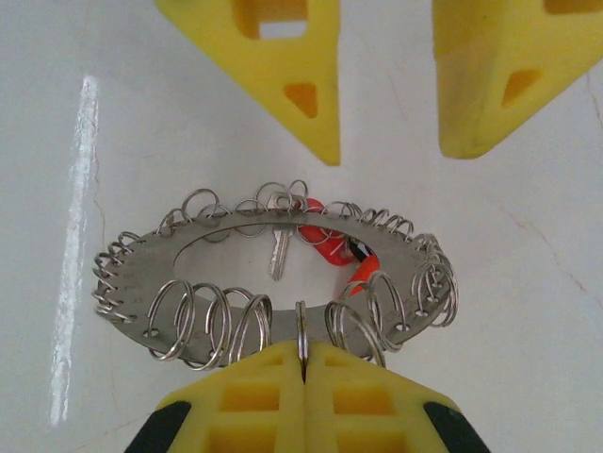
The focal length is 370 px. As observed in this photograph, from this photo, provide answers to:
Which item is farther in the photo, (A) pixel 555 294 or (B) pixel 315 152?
(A) pixel 555 294

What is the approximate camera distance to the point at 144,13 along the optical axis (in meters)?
0.227

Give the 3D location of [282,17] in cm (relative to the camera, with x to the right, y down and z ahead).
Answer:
(-0.3, -3.8, 6.7)

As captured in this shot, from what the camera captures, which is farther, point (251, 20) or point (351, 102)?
point (351, 102)

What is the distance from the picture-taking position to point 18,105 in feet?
0.688

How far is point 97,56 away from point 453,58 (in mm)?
223

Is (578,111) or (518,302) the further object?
(578,111)

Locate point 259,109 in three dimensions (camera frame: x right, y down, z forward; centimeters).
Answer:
(-2.5, -7.4, 23.4)

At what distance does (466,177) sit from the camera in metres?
0.254

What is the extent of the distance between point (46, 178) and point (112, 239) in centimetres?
5.0

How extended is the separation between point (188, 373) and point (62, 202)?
0.396 ft

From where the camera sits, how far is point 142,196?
216 millimetres

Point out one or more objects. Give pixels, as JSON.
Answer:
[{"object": "keyring", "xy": [137, 274]}]

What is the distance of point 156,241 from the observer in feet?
0.625

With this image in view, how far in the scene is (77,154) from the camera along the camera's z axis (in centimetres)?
21.2

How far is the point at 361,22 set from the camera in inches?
9.93

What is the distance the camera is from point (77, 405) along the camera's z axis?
7.83 inches

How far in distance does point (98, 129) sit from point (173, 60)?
6.2 cm
